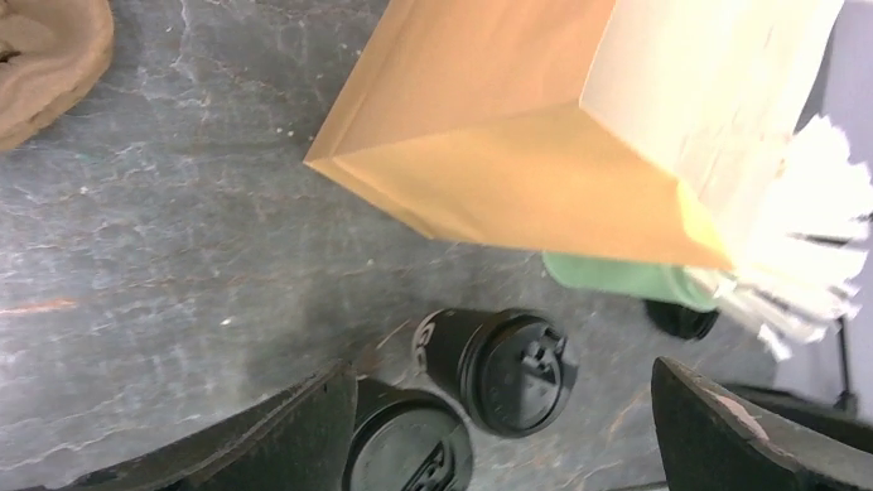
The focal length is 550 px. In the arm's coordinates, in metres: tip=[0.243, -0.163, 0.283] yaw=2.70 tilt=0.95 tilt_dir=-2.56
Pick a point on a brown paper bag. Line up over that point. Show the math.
Brown paper bag: at (549, 125)
Going straight down, the gripper lands at: (266, 294)
Offset right in the picture: about 0.035 m
Offset up in the picture: about 0.073 m
Picture right, in the arm's axes = (cos(yaw), sin(yaw)) = (cos(2.70), sin(2.70)) = (-0.904, 0.427)
Picture up, in the arm's axes = (-sin(yaw), cos(yaw)) = (-0.427, -0.904)
Move = offset right * picture right + offset up * picture up = 0.035 * (-0.904, 0.427) + 0.073 * (-0.427, -0.904) = (-0.063, -0.051) m
New position = tip + move = (0.243, -0.163) + (-0.063, -0.051) = (0.180, -0.214) m
Length of the move = sqrt((-0.063)^2 + (-0.051)^2) = 0.081 m
Already lined up (within 0.02 m)? 0.081 >= 0.02, so no
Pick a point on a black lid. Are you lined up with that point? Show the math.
Black lid: at (408, 470)
Going straight down, the gripper lands at: (266, 294)
Offset right in the picture: about 0.048 m
Offset up in the picture: about -0.098 m
Picture right, in the arm's axes = (cos(yaw), sin(yaw)) = (cos(2.70), sin(2.70)) = (-0.904, 0.427)
Picture up, in the arm's axes = (-sin(yaw), cos(yaw)) = (-0.427, -0.904)
Move = offset right * picture right + offset up * picture up = 0.048 * (-0.904, 0.427) + (-0.098) * (-0.427, -0.904) = (-0.002, 0.109) m
New position = tip + move = (0.243, -0.163) + (-0.002, 0.109) = (0.241, -0.054) m
Length of the move = sqrt((-0.002)^2 + 0.109^2) = 0.109 m
Lined up (within 0.02 m)? 0.109 >= 0.02, so no
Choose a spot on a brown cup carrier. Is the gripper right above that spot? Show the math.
Brown cup carrier: at (37, 41)
Going straight down, the gripper lands at: (266, 294)
Offset right in the picture: about -0.106 m
Offset up in the picture: about 0.133 m
Picture right, in the arm's axes = (cos(yaw), sin(yaw)) = (cos(2.70), sin(2.70)) = (-0.904, 0.427)
Picture up, in the arm's axes = (-sin(yaw), cos(yaw)) = (-0.427, -0.904)
Move = offset right * picture right + offset up * picture up = -0.106 * (-0.904, 0.427) + 0.133 * (-0.427, -0.904) = (0.039, -0.165) m
New position = tip + move = (0.243, -0.163) + (0.039, -0.165) = (0.282, -0.328) m
Length of the move = sqrt(0.039^2 + (-0.165)^2) = 0.170 m
Lined up (within 0.02 m)? 0.170 >= 0.02, so no
